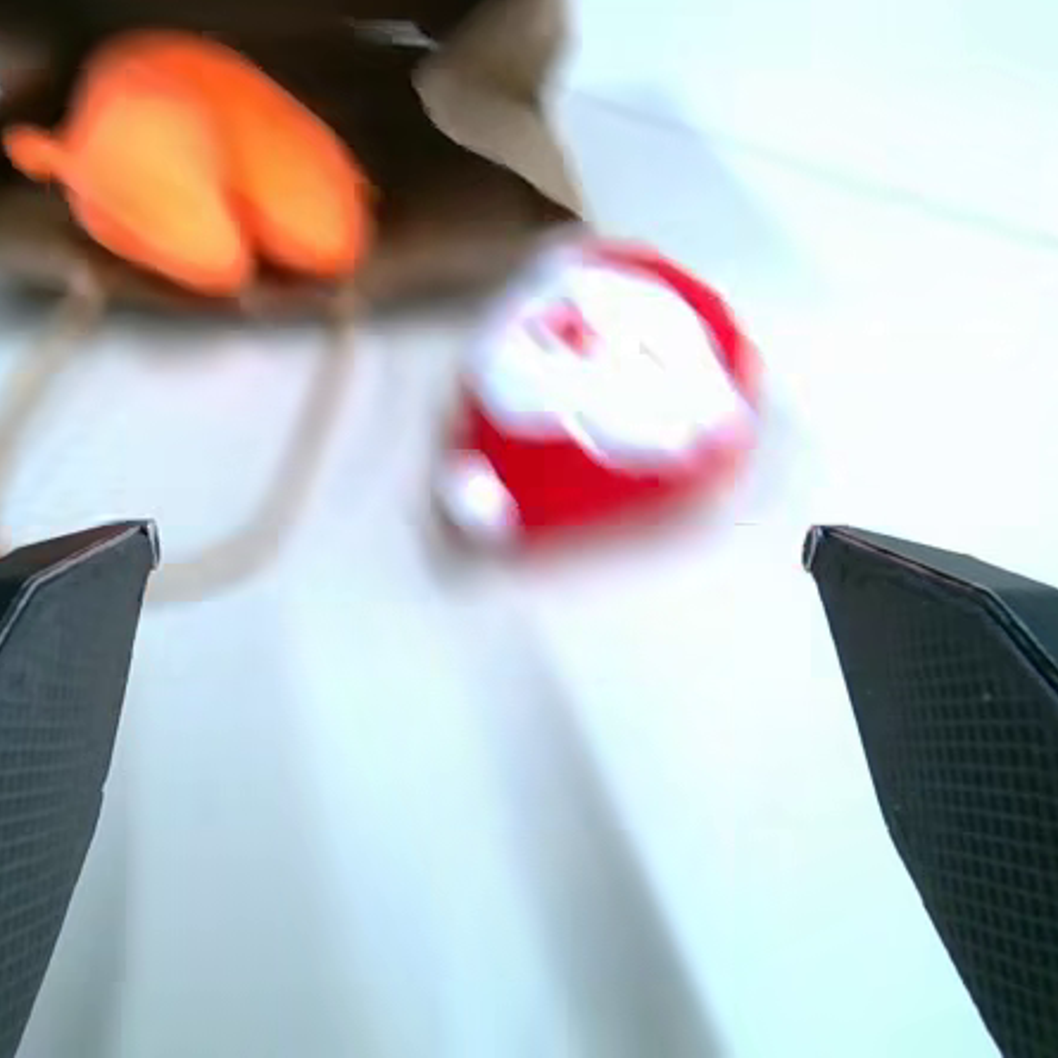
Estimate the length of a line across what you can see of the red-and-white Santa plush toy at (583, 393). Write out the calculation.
Actual size: about 6.1 cm
Endpoints: (460, 393), (757, 393)
Size in the image = 757 - 460 = 297 px
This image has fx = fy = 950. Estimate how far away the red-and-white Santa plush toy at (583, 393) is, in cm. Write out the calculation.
Distance from the camera = focal length * actual size / size in the image = 950 * 6.1 / 297 = 19.5 cm
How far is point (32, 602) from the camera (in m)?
0.071
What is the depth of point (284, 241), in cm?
23.2
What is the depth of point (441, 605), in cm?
19.2
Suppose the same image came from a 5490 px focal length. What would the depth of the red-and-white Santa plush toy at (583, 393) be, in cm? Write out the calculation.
Distance from the camera = focal length * actual size / size in the image = 5490 * 6.1 / 297 = 112.8 cm
